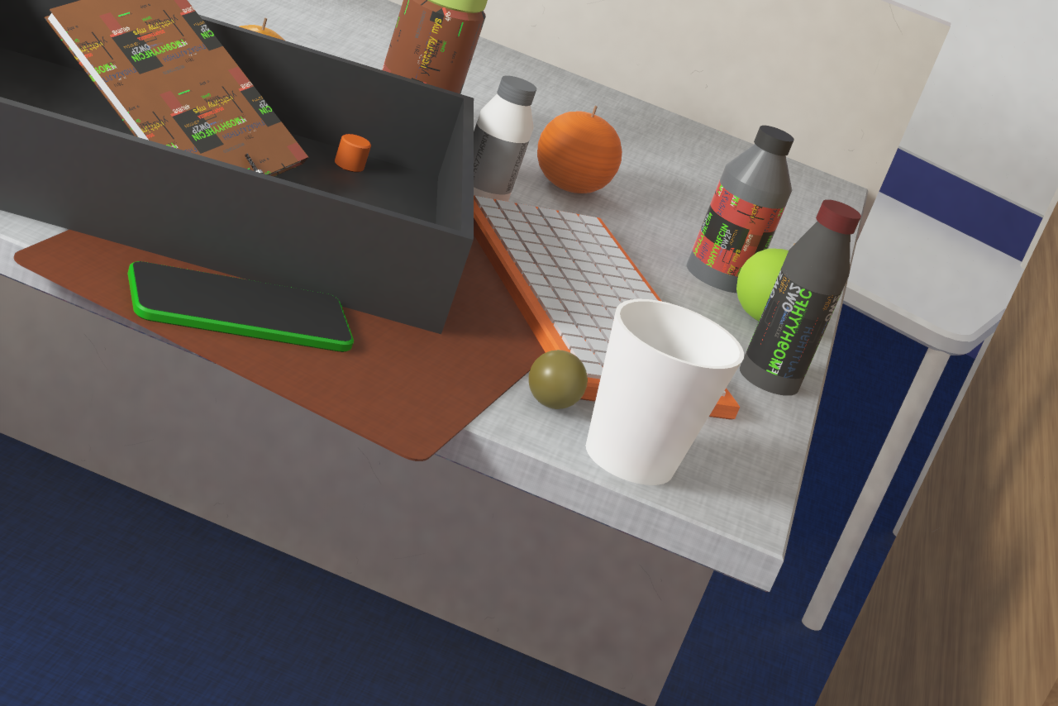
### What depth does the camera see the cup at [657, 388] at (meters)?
~1.18 meters

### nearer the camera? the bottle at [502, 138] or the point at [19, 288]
The bottle at [502, 138]

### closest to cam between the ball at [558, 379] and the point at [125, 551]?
The ball at [558, 379]

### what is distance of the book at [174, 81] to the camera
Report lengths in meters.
~1.40 meters

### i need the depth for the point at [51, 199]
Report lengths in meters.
~1.27 meters

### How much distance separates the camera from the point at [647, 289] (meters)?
~1.47 meters

